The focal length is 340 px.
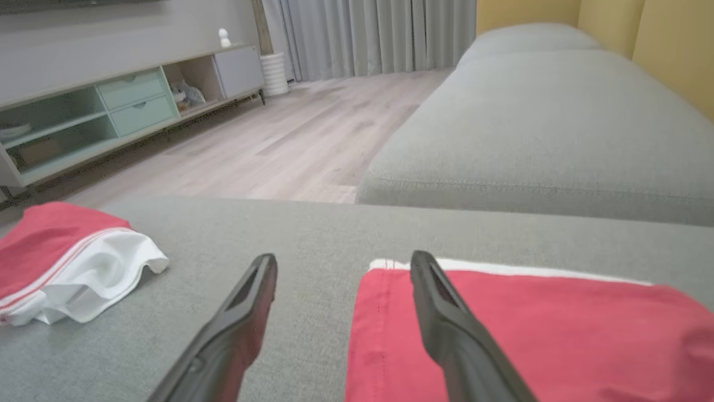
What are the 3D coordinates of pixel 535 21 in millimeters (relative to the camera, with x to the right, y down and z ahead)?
(1143, -1148, 2329)

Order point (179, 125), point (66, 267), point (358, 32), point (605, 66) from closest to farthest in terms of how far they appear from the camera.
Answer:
point (66, 267)
point (605, 66)
point (179, 125)
point (358, 32)

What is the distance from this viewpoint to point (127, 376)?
0.201 metres

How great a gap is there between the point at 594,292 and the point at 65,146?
2.499 meters

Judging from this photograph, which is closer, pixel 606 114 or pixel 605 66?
pixel 606 114

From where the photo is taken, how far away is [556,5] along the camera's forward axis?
87.61 inches

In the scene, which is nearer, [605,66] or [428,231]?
[428,231]

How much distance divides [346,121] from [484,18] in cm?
125.6

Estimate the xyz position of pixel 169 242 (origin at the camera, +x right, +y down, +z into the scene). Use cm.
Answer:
(-20.5, 4.5, 35.6)

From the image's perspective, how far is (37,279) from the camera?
0.920 feet

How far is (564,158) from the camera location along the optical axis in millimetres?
481

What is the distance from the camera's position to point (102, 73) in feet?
6.860

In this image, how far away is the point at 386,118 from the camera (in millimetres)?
2104

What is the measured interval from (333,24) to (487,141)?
3514 mm

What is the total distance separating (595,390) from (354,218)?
0.891ft

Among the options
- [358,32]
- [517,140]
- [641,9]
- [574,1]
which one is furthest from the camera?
[358,32]

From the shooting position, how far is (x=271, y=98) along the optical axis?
10.834 ft

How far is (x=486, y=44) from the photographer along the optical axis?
1791mm

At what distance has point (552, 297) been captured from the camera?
0.544ft

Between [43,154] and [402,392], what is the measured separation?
2384 mm

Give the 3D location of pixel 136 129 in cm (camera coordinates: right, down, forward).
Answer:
(-129.7, -42.0, 196.2)

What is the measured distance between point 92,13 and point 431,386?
109.41 inches
